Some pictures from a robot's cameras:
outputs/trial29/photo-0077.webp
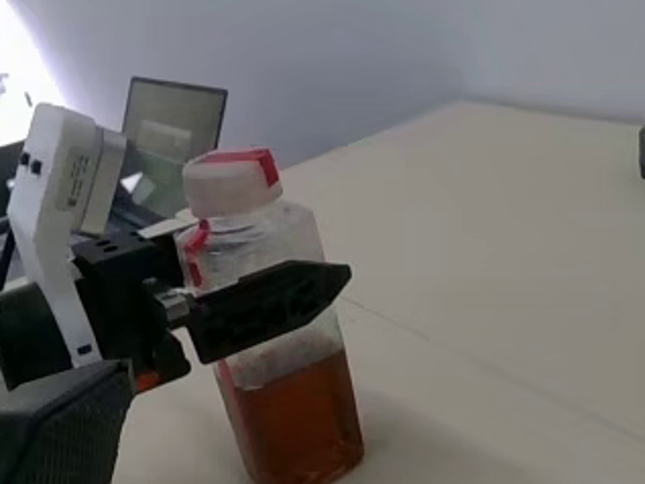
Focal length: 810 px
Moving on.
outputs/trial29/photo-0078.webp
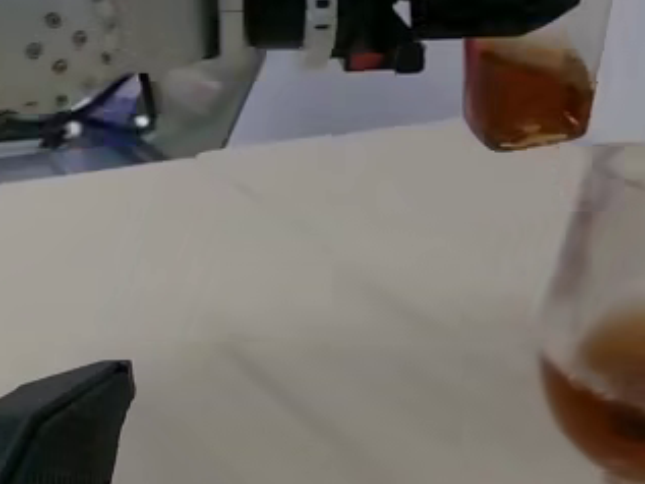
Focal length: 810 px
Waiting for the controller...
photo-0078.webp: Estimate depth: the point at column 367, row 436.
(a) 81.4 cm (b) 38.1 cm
b
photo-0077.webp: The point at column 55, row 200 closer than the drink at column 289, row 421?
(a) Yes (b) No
a
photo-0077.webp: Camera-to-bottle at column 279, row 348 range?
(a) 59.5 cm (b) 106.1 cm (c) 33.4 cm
c
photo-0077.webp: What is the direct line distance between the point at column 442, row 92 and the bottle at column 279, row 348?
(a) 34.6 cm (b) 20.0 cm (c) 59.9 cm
c
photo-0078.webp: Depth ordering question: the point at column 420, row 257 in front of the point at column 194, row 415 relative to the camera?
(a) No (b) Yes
a
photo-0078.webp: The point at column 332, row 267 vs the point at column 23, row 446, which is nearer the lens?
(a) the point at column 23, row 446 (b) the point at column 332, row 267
a
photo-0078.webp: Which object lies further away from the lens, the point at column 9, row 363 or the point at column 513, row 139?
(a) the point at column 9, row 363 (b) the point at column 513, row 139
a
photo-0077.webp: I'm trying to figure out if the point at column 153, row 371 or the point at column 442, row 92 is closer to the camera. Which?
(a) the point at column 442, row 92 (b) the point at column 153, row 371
b
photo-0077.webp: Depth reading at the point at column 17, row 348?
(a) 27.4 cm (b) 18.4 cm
a
